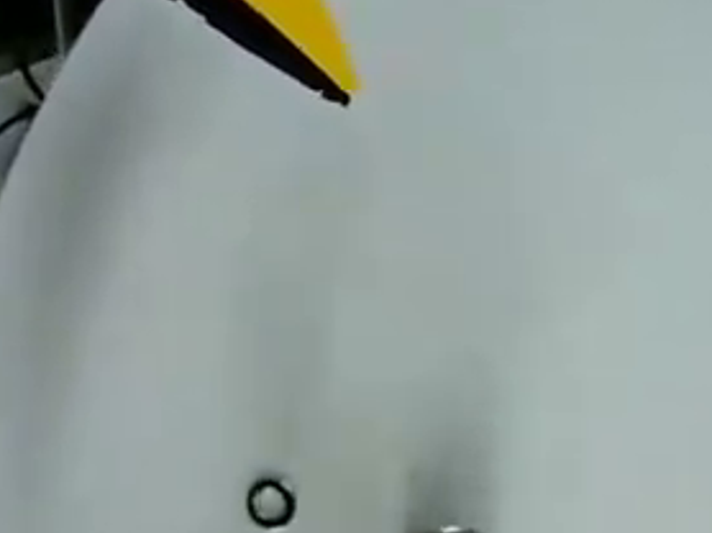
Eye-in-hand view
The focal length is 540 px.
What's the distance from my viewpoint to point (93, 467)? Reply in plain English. From the viewpoint of this photo, point (93, 467) is 19.3 centimetres away.
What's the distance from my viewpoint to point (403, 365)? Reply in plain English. From the viewpoint of this photo, point (403, 365) is 19.5 centimetres away.
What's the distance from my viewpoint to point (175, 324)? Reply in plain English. From the viewpoint of this photo, point (175, 324) is 20.9 centimetres away.
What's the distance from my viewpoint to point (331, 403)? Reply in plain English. From the viewpoint of this photo, point (331, 403) is 19.3 centimetres away.
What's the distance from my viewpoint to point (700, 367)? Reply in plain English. From the viewpoint of this photo, point (700, 367) is 18.5 centimetres away.
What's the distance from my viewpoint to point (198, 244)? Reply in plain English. From the viewpoint of this photo, point (198, 244) is 22.0 centimetres away.
